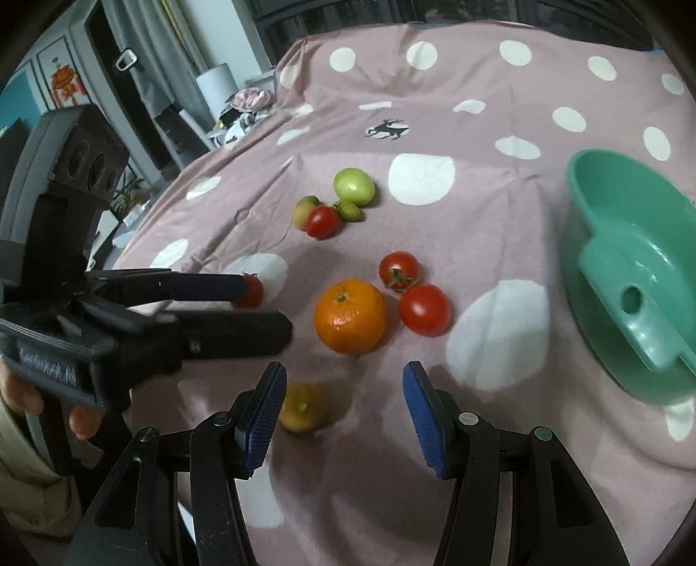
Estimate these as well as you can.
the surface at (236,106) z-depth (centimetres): 60
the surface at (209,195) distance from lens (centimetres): 38
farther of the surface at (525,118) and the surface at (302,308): surface at (525,118)
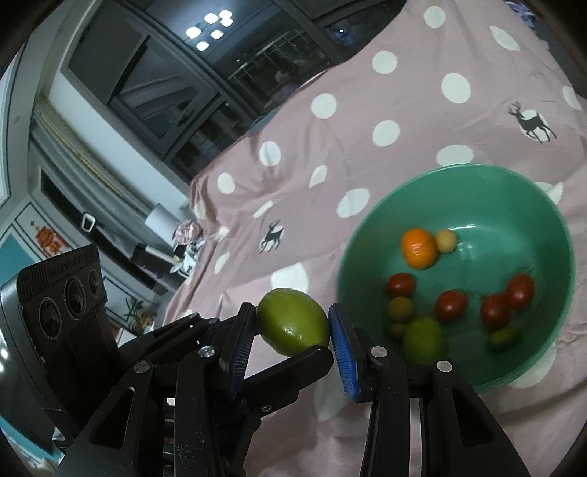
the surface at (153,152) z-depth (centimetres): 123
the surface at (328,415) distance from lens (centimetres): 16
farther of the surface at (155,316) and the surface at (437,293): surface at (155,316)
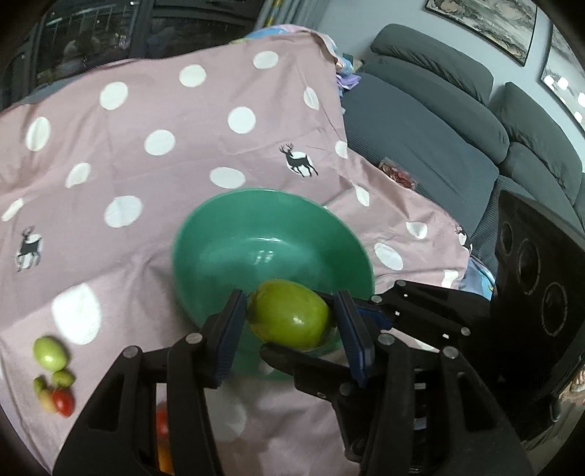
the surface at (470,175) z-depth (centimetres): 54
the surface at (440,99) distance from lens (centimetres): 58
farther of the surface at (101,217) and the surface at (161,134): surface at (161,134)
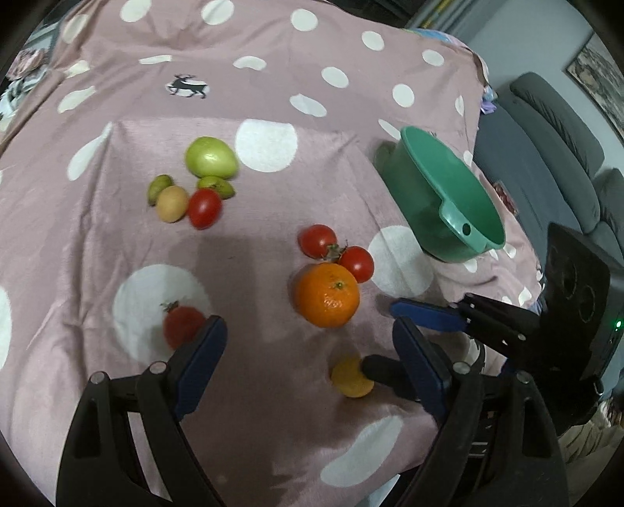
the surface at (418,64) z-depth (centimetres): 47
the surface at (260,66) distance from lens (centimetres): 36
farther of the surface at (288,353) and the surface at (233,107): surface at (233,107)
